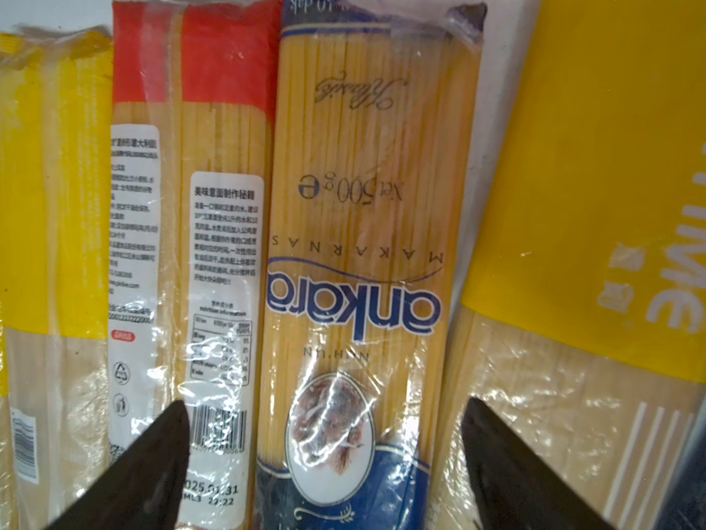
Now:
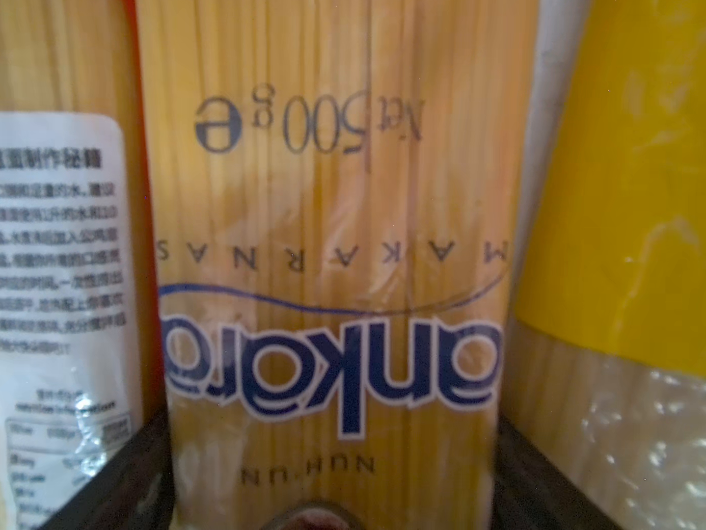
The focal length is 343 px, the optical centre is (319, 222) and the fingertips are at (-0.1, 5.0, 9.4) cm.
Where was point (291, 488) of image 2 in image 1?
[325, 361]
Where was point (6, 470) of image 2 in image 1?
[190, 339]
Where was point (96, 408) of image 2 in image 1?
[237, 313]
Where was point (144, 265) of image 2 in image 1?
[265, 246]
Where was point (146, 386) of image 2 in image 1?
[260, 306]
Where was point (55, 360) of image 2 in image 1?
[222, 287]
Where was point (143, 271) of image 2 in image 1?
[264, 250]
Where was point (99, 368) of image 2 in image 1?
[241, 293]
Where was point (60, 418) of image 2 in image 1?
[220, 316]
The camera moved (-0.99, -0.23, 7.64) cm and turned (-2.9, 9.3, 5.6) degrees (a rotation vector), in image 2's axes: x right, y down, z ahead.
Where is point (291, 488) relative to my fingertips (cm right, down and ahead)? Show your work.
Match in image 1: (325, 361)
Lens distortion: small
Without the rotation = (325, 361) rotated by (2.9, -9.3, -5.6) degrees = (282, 344)
Shift in y = 344 - 488 = -144 px
Pixels from centre = 344 - 222 = 122 px
Depth = (focal length * move down - pixels from centre * move ahead) / shift = (343 * (-0.23) - 122 * 7.64) / (-144) = (-78.89 - 932.08) / (-144) = -1010.97 / (-144) = 7.0 cm
Right of the camera ≈ -0.6 cm
Down from the camera ≈ 5.1 cm
From the fingertips = (right, down, depth) - fingertips = (-0.6, 5.1, 7.0) - (-0.1, 5.0, 9.4) = (-0.5, 0.1, -2.4) cm
Would closing now pinch that exact spot? maybe
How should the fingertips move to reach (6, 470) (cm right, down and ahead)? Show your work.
Match in image 1: (190, 339)
Lens distortion: small
Without the rotation = (190, 339) rotated by (2.9, -9.3, -5.6) degrees = (137, 343)
Shift in x = 137 - 6 = 131 px
Pixels from centre = 137 - 319 = -182 px
Depth = (focal length * move right - pixels from centre * move ahead) / shift = (343 * (-0.99) - (-182) * 7.64) / 131 = (-339.57 - (-1390.48)) / 131 = 1050.91 / 131 = 8.0 cm
Right of the camera ≈ -7.3 cm
Down from the camera ≈ 5.5 cm
From the fingertips = (right, down, depth) - fingertips = (-7.3, 5.5, 8.0) - (-0.1, 5.0, 9.4) = (-7.2, 0.5, -1.4) cm
Would closing now pinch that exact spot? no
